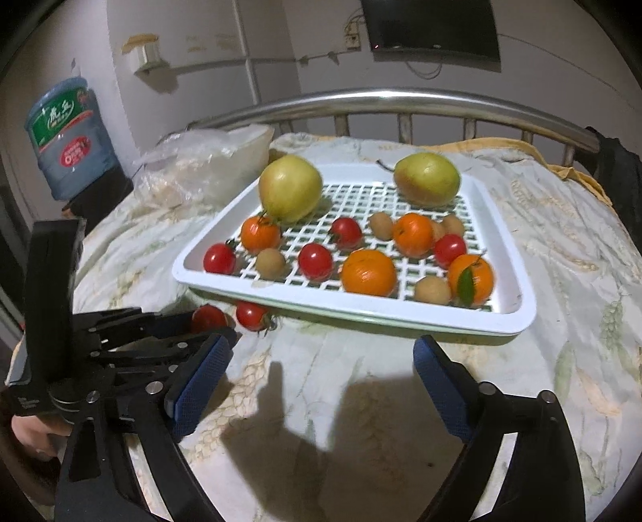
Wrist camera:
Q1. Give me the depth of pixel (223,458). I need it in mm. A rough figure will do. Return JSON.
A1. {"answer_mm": 111}

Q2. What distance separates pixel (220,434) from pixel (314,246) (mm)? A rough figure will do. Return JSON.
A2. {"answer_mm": 155}

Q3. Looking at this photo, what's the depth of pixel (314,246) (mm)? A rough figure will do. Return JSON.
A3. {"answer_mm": 195}

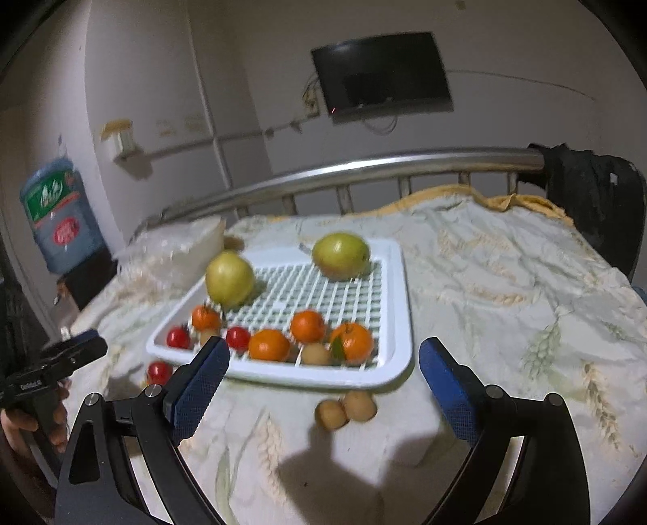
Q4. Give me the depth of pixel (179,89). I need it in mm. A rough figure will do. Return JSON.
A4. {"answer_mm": 771}

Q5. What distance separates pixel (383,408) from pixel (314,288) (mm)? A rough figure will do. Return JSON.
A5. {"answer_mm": 196}

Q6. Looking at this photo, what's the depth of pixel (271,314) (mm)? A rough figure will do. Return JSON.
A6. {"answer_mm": 307}

